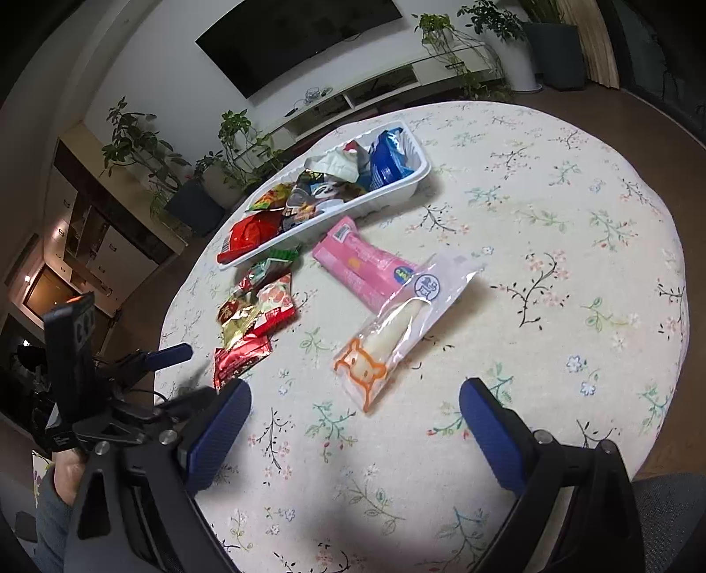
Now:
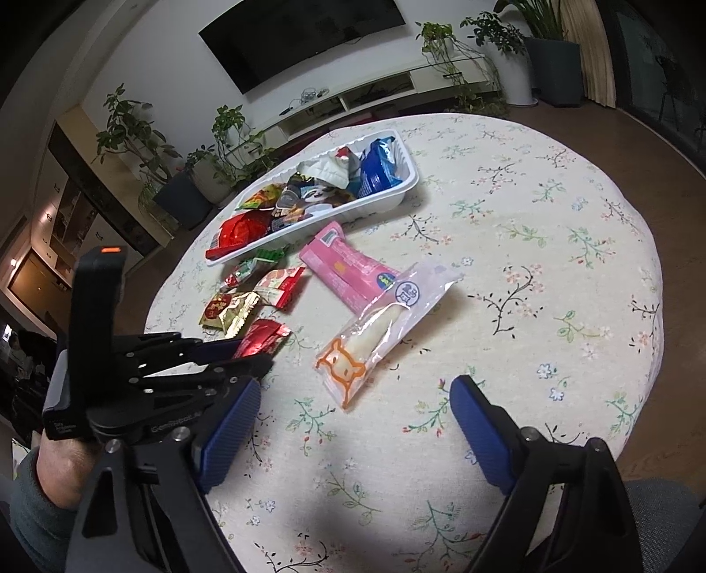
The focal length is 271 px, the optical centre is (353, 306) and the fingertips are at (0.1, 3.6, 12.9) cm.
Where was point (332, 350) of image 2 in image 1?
[350, 351]
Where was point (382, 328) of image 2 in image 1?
[402, 325]
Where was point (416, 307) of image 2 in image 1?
[437, 301]
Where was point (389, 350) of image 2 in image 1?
[410, 348]
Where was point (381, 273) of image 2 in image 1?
[398, 267]
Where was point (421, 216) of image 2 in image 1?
[436, 206]
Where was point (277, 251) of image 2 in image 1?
[290, 250]
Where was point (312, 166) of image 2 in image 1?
[319, 161]
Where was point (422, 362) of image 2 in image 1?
[445, 360]
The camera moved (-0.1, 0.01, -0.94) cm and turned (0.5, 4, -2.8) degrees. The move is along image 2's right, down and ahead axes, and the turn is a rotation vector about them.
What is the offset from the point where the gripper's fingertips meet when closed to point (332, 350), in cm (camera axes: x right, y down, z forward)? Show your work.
In image 1: (350, 351)
Lens distortion: small
With the camera's turn undone = (350, 351) rotated by (-0.5, -4, 2.8) degrees = (329, 353)
Shift in x = 329 - 332 = -3 px, too small to triangulate
Estimated depth ≈ 17.0 cm
Right of the camera = (x - centre x) · depth / focal length = (332 - 353) · 17.0 / 271 = -1.3 cm
Down from the camera = (y - centre y) · depth / focal length = (350 - 306) · 17.0 / 271 = 2.8 cm
From the fingertips = (right, down, depth) - fingertips = (-1.3, 2.8, 17.0) - (0.1, 3.6, 12.9) = (-1.4, -0.8, 4.1) cm
Between the fingers? no
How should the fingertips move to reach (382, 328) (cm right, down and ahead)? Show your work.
In image 1: (402, 325)
Lens distortion: small
With the camera's turn undone = (402, 325) rotated by (-0.5, -4, 2.8) degrees = (382, 329)
Shift in y = 329 - 328 = 1 px, too small to triangulate
Estimated depth ≈ 16.2 cm
Right of the camera = (x - centre x) · depth / focal length = (382 - 353) · 16.2 / 271 = 1.7 cm
Down from the camera = (y - centre y) · depth / focal length = (328 - 306) · 16.2 / 271 = 1.3 cm
From the fingertips = (right, down, depth) - fingertips = (1.7, 1.3, 16.2) - (0.1, 3.6, 12.9) = (1.6, -2.3, 3.3) cm
Between the fingers? no
